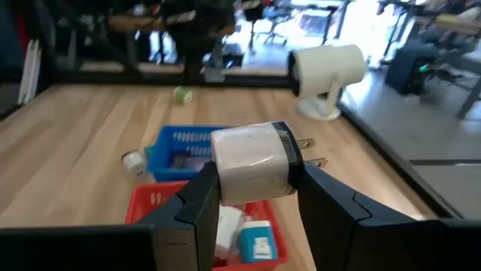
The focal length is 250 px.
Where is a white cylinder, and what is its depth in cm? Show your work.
Location: (323, 64)
Edges: (321, 45), (331, 88)
Span in pixels = sqrt((331 - 321)^2 + (88 - 45)^2) = 44 px
Physical span: about 9.3 cm
Depth = focal length * physical span / span in pixels = 250 * 9.3 / 44 = 52.8 cm
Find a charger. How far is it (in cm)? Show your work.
Location: (256, 150)
Edges: (217, 168), (301, 155)
Span in pixels = sqrt((301 - 217)^2 + (168 - 155)^2) = 85 px
Physical span: about 3.5 cm
Depth = focal length * physical span / span in pixels = 250 * 3.5 / 85 = 10.3 cm
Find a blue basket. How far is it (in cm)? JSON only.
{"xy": [181, 138], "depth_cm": 40.4}
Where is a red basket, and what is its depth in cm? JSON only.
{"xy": [151, 195], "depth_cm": 28.8}
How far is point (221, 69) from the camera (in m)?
0.720
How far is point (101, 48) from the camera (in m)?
0.601
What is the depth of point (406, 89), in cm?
289.0
